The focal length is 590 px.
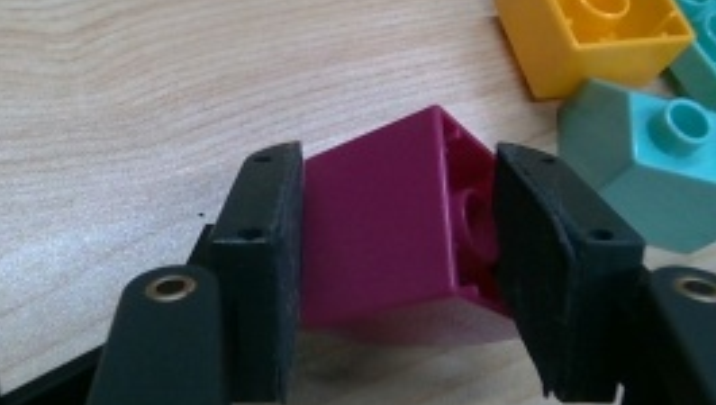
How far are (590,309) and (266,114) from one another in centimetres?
7.9

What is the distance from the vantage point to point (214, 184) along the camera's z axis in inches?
4.63

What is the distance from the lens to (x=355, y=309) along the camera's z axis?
8.3 cm

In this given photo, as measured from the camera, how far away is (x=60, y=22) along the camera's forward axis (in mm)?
126

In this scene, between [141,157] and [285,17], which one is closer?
[141,157]

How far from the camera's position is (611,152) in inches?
4.45

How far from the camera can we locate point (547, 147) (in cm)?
13.7

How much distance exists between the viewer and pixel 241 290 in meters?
0.07

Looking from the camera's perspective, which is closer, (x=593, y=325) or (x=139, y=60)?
(x=593, y=325)

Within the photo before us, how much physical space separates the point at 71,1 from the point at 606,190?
122 millimetres

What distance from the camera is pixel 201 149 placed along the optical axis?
0.394 feet

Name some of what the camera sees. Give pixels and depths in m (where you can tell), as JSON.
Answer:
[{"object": "orange brick", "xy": [590, 12], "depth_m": 0.128}, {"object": "magenta brick", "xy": [382, 228]}, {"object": "pale teal brick", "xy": [690, 166], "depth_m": 0.106}]

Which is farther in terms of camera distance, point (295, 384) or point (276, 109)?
point (276, 109)

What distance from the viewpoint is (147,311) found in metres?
0.07

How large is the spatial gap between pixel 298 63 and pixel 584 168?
0.219ft

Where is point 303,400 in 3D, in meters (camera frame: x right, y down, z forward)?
(-0.009, 0.034, 0.105)

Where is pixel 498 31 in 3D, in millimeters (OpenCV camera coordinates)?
(36, -44, 149)

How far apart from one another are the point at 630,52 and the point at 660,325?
0.08m
